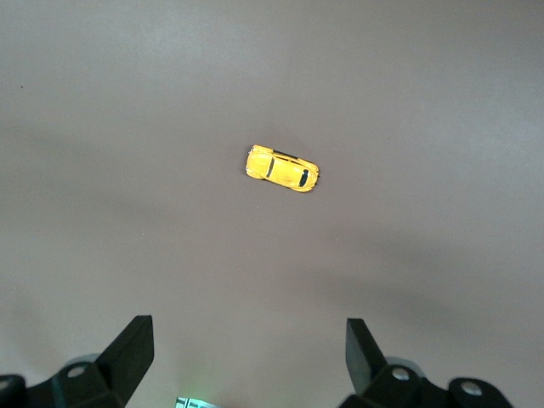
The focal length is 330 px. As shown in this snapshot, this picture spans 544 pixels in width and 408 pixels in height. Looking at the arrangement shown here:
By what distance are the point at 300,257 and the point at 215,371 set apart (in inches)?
10.74

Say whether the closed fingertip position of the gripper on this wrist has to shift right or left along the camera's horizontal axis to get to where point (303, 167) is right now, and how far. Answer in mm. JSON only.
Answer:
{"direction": "right", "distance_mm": 53}

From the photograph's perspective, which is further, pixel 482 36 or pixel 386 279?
pixel 386 279

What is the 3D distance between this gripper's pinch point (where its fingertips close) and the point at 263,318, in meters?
0.42

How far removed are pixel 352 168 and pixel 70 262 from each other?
499mm

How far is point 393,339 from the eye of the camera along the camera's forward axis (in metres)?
0.55

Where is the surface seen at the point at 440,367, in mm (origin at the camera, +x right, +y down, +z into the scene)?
(285, 277, 556)

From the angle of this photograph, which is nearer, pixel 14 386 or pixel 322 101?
pixel 14 386

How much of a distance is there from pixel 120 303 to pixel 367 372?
0.56 meters

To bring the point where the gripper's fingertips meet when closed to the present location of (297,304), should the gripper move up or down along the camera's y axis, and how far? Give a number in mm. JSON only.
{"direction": "down", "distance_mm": 107}

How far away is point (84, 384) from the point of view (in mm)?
102

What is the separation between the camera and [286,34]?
45.4cm

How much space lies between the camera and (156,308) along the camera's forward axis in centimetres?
57.4

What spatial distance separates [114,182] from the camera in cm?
52.5

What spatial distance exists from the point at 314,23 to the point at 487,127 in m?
0.28

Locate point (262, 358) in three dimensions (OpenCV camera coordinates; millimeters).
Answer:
(-21, 272, 581)

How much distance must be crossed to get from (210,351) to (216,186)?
30.1 cm

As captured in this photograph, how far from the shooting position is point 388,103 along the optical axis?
46.5 cm

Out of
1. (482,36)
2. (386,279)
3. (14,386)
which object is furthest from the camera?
(386,279)

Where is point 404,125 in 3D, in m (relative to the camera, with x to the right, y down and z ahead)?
(0.187, -0.115, 0.470)

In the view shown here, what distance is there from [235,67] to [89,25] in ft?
0.73

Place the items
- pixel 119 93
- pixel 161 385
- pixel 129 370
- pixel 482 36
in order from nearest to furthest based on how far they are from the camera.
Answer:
pixel 129 370 → pixel 482 36 → pixel 119 93 → pixel 161 385

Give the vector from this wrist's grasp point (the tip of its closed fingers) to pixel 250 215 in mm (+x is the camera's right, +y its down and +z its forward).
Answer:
(-27, -44, 357)

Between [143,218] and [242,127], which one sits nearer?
[242,127]

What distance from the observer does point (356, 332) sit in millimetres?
132

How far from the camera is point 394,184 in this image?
1.612 ft

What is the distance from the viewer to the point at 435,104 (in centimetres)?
46.0
